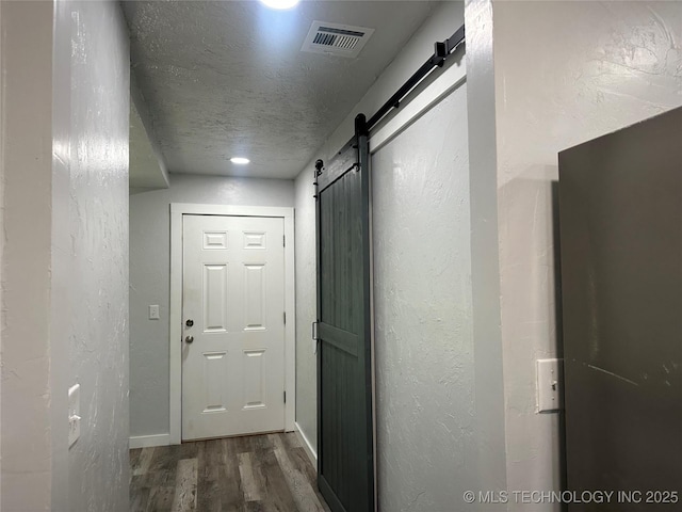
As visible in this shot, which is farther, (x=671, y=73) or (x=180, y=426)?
(x=180, y=426)

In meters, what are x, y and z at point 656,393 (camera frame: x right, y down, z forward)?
(0.53, 0.23, 0.71)

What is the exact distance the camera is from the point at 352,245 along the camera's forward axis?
217 centimetres

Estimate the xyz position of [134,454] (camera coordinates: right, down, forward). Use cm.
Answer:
(-162, 157, 338)

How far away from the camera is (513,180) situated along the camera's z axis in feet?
3.01

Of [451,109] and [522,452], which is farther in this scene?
[451,109]

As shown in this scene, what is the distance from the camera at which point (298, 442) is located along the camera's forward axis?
11.9 feet

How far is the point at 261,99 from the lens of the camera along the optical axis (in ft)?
7.09

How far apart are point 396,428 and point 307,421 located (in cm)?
184

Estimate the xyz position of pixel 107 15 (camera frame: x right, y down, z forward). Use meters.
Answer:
(-0.65, -0.67, 1.20)

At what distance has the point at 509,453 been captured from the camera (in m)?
0.89

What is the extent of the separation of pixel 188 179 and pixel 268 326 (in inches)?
57.8

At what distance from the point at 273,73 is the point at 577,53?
128 cm

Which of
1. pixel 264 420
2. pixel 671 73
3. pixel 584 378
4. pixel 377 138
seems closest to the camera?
pixel 584 378

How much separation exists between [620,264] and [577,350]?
0.20 meters

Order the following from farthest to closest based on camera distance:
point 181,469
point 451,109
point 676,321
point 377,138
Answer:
point 181,469, point 377,138, point 451,109, point 676,321

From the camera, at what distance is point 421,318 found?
159 cm

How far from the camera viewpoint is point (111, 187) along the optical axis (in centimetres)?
126

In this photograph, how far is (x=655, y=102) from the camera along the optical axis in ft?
3.27

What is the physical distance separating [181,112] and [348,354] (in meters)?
1.57

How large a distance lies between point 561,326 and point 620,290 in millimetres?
180

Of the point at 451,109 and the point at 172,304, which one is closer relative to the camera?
the point at 451,109

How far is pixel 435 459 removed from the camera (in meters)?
1.49
